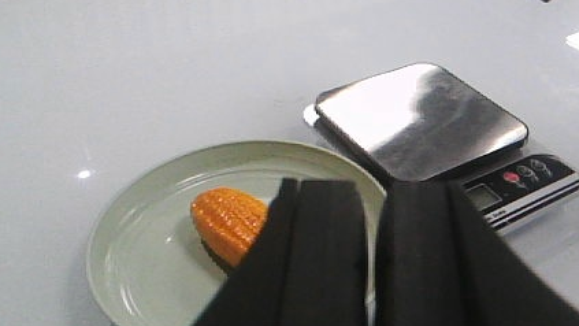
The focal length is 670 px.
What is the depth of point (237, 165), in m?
0.519
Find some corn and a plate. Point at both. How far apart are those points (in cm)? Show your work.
Corn: at (227, 214), depth ~ 43.0 cm
Plate: at (151, 273), depth ~ 42.5 cm
Offset across the image ~ 5.9 cm
Depth offset = 43.0 - 42.5 = 0.5 cm
Straight-line distance = sqrt(offset across the image**2 + depth offset**2) = sqrt(5.9**2 + 0.5**2) = 5.9 cm
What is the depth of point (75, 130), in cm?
57.7
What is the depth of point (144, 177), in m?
0.477
